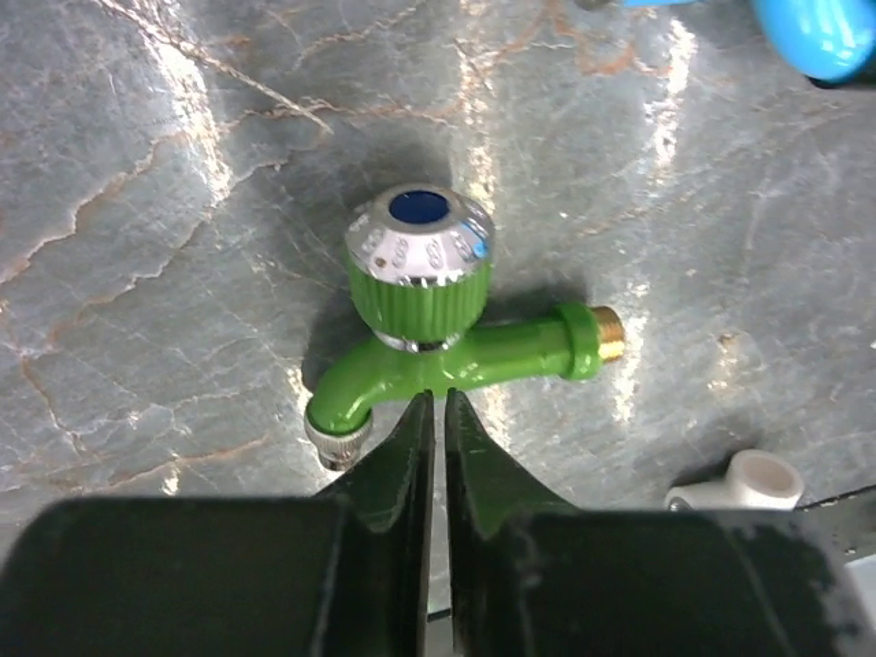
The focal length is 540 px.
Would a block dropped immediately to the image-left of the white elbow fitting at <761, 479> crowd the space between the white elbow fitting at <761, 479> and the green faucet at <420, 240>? yes
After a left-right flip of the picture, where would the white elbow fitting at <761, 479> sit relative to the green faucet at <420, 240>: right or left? left
